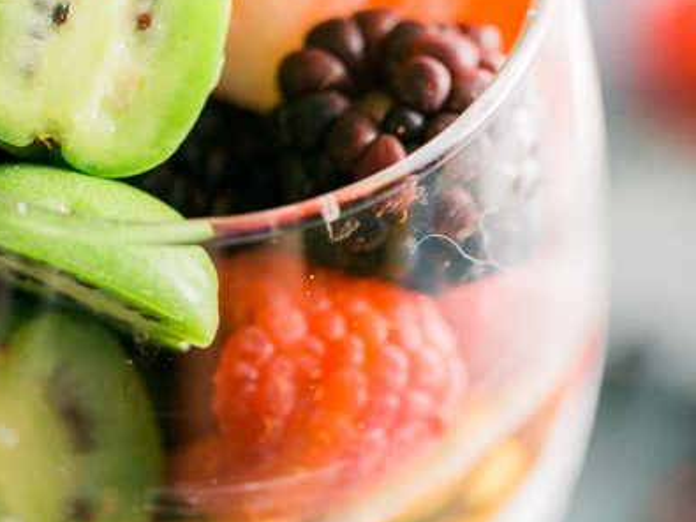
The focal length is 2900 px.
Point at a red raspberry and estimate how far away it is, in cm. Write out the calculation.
Location: (318, 392)
Endpoints: (194, 505), (423, 297)
Size in the image = √((423 - 194)² + (505 - 297)²) = 309 px
Actual size ≈ 2.5 cm
Depth = focal length × actual size / size in the image = 2900 × 2.5 / 309 = 23.5 cm
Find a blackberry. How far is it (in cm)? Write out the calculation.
Location: (390, 120)
Endpoints: (323, 25), (485, 268)
Size in the image = √((485 - 323)² + (268 - 25)²) = 292 px
Actual size ≈ 2.4 cm
Depth = focal length × actual size / size in the image = 2900 × 2.4 / 292 = 23.8 cm
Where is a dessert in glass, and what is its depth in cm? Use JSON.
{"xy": [148, 219], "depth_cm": 22.9}
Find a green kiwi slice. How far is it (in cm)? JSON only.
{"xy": [96, 14], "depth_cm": 23.4}
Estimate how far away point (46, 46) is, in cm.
23.1
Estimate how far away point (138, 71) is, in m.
0.23
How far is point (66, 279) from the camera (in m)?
0.23
